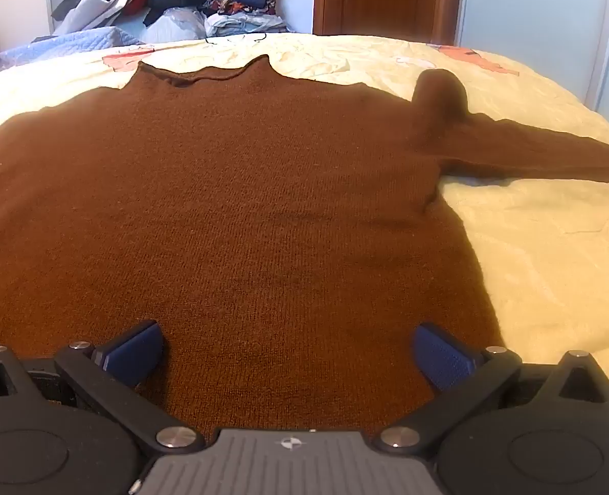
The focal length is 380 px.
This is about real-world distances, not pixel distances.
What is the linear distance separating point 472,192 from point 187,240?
17.8 centimetres

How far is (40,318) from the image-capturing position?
0.139 m

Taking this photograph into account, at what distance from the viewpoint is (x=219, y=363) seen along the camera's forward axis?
0.437 ft

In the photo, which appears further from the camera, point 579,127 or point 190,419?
point 579,127

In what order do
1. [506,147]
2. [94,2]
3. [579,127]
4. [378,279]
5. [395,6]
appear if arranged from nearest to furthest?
[378,279] → [506,147] → [579,127] → [94,2] → [395,6]

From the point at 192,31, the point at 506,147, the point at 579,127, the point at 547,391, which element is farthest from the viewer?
the point at 192,31

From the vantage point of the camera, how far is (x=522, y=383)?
7.7 cm

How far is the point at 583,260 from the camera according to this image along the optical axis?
185mm

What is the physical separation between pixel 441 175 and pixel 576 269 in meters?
0.109

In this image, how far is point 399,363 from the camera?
0.136 metres

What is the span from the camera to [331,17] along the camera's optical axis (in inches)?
81.33

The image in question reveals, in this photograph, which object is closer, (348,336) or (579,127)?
(348,336)

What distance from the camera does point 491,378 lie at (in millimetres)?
74

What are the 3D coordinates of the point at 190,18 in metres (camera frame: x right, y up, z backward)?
(-0.561, 1.149, -1.598)

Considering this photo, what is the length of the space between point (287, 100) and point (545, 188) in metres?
0.234

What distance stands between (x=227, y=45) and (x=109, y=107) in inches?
11.40

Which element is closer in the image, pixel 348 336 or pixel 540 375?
pixel 540 375

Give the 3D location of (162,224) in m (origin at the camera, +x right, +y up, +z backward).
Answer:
(-0.075, 0.012, -0.191)

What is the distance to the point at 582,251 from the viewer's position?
0.623ft

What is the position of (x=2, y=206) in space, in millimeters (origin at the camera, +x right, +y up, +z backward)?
(-207, 27, -200)

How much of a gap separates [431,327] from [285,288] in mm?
64

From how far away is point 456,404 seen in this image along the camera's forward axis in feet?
0.216

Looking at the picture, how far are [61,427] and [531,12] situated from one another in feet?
3.981
